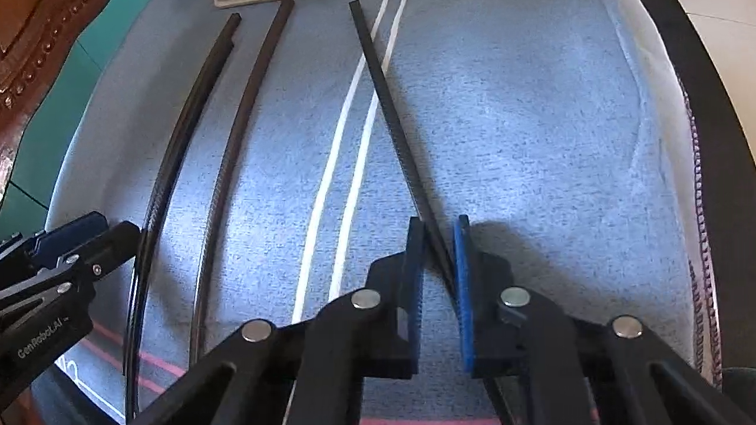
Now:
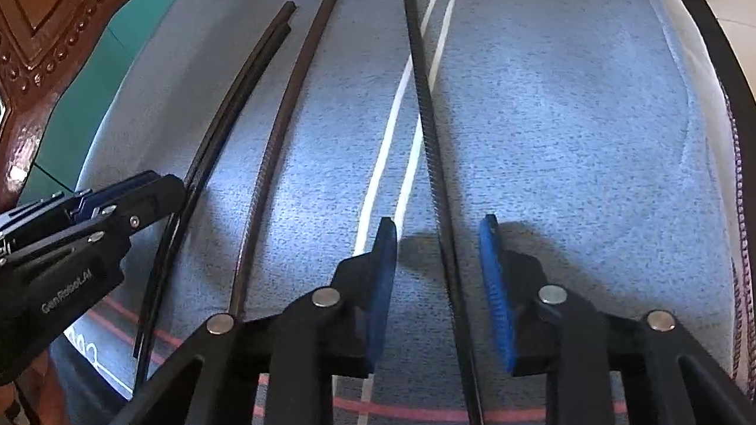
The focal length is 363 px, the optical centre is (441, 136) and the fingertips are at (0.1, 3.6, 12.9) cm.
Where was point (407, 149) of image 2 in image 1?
[352, 162]
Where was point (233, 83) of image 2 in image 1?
[186, 101]
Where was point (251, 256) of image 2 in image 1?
[209, 273]
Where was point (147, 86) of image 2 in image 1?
[112, 105]
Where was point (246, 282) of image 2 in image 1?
[206, 298]
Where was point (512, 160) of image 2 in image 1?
[456, 169]
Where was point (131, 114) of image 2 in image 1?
[98, 134]
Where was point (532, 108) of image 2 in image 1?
[477, 116]
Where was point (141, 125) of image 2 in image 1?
[107, 144]
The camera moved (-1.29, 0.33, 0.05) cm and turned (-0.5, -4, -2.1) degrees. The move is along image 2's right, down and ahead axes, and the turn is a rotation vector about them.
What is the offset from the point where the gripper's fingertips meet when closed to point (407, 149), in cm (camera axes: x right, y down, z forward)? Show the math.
Match in image 1: (352, 162)
Lens distortion: too large to triangulate
Estimated depth ≈ 15.1 cm
Right of the camera = (x - centre x) * depth / focal length = (407 - 441) * 15.1 / 363 = -1.4 cm
Down from the camera = (y - centre y) * depth / focal length = (149 - 136) * 15.1 / 363 = 0.5 cm
Offset = (right, down, depth) - fingertips = (-1.4, 0.5, 15.1) - (0.1, 3.6, 12.9) = (-1.5, -3.1, 2.2) cm
Between the fingers? no
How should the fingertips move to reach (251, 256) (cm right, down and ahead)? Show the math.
Match in image 1: (209, 273)
Lens distortion: too large to triangulate
Estimated depth ≈ 13.3 cm
Right of the camera ≈ -8.1 cm
Down from the camera ≈ 5.1 cm
Offset = (right, down, depth) - fingertips = (-8.1, 5.1, 13.3) - (0.1, 3.6, 12.9) = (-8.2, 1.5, 0.4) cm
Between the fingers? no
